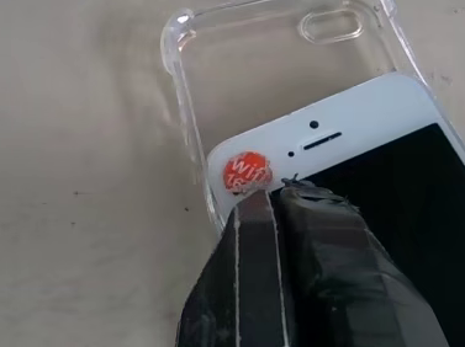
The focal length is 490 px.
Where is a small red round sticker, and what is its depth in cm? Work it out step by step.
Position in the image: (248, 170)
Edges: (224, 178), (269, 165)
Apparent span = sqrt((269 - 224)**2 + (178 - 165)**2) = 47 px
Actual span ~ 1.1 cm
Depth = focal length * actual span / apparent span = 490 * 1.1 / 47 = 11.5 cm
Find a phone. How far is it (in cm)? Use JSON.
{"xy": [376, 143], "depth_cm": 11.2}
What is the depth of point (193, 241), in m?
0.115
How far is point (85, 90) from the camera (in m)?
0.126
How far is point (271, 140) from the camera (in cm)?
11.2
